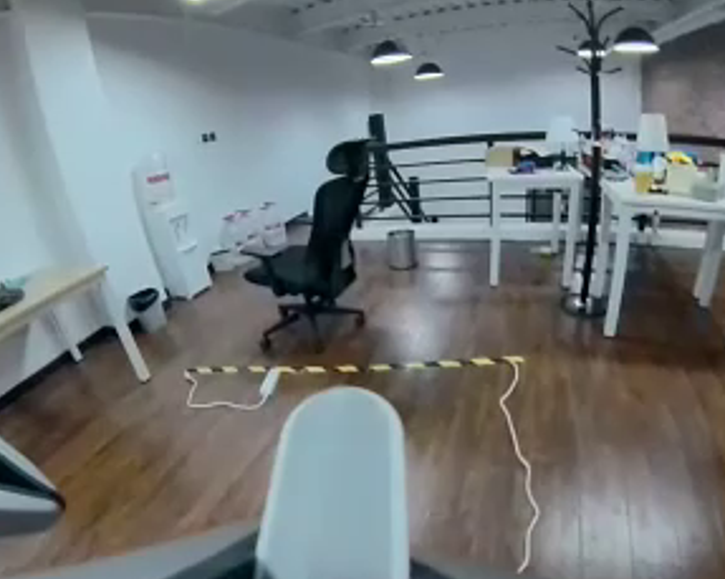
camera depth of pixel (524, 74) (feet) = 18
farther item, pixel (524, 216) vs pixel (551, 340) = pixel (524, 216)
pixel (647, 504) to pixel (524, 216) dist (feet) = 9
proximity winner pixel (59, 44) vs pixel (635, 400) = pixel (635, 400)
camera depth of pixel (647, 504) (feet) = 3
depth reading for pixel (549, 168) (feet) = 8
